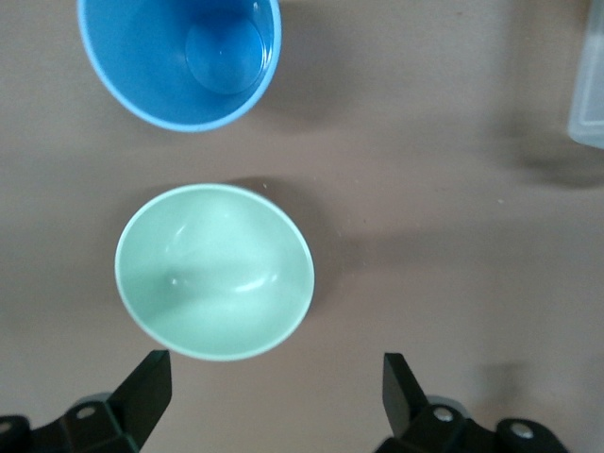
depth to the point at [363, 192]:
28.8 centimeters
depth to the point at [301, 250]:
24.8 centimeters
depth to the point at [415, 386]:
12.1 centimeters
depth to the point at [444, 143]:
27.6 centimeters
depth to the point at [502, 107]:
26.8 centimeters
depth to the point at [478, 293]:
32.3 centimeters
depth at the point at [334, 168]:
28.0 centimeters
